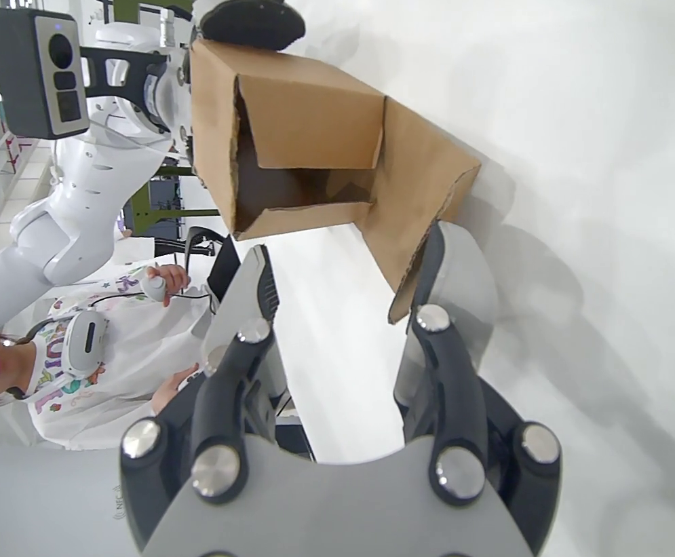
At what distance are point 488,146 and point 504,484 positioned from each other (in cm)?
10.2

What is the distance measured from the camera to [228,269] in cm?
88.7

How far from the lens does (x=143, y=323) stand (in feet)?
2.815

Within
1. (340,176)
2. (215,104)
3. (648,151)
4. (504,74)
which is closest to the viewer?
(648,151)

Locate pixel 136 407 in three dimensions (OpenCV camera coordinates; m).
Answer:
(-0.483, 0.307, 0.817)

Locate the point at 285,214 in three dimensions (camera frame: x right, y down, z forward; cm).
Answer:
(-2.6, -3.3, 15.9)

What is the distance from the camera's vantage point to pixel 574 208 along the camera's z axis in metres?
0.087

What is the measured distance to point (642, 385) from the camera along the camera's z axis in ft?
0.261

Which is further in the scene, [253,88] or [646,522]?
[253,88]

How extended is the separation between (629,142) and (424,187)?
73 millimetres

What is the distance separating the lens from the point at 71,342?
0.767m

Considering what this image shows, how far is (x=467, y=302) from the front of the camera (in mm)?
89

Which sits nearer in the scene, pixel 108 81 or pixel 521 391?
pixel 521 391

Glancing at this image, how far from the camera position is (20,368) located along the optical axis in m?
0.734

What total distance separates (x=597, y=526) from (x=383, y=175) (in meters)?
0.159

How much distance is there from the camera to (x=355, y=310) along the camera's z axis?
0.739ft

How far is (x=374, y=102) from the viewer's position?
146mm

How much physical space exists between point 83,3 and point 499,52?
18.853 feet

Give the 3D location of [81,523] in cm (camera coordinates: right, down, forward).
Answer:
(-28.6, 27.5, 37.3)

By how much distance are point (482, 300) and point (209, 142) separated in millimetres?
152

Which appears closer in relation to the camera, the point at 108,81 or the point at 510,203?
the point at 510,203

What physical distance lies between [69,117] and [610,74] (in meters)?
0.245

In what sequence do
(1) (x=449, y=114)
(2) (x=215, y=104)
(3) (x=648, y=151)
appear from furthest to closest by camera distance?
(2) (x=215, y=104)
(1) (x=449, y=114)
(3) (x=648, y=151)
